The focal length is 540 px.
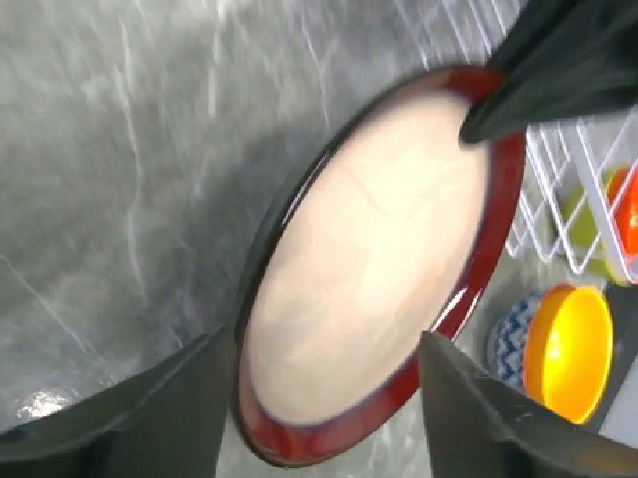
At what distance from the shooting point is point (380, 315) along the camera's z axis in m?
0.294

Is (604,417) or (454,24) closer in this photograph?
(454,24)

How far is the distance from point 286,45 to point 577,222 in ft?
1.034

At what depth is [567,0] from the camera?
0.688 ft

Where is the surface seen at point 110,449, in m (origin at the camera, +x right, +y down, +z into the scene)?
(-0.028, 0.029, 0.073)

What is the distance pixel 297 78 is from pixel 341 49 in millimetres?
44

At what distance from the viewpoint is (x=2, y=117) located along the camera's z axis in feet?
0.767

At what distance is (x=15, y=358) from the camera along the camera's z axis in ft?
0.762

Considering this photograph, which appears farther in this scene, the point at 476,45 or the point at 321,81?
the point at 476,45

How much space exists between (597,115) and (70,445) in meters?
0.250

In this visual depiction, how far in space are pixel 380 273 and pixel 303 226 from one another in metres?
0.081

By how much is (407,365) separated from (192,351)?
0.213m

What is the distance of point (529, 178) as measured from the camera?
0.494 m

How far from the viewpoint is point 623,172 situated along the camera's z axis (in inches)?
18.52

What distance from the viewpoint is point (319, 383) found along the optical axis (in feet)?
0.876

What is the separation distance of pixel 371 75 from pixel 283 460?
250 mm

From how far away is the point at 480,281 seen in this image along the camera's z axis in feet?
1.061

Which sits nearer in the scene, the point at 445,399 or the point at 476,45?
the point at 445,399

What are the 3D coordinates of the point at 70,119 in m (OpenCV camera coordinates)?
(-0.111, -0.053, 0.251)

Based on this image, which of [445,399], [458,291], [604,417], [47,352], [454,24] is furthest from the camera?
[604,417]

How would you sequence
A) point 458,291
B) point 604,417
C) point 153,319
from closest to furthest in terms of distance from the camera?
1. point 153,319
2. point 458,291
3. point 604,417

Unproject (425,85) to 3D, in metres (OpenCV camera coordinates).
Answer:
(0.040, -0.057, 0.206)

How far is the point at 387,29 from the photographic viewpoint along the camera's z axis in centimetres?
37.9
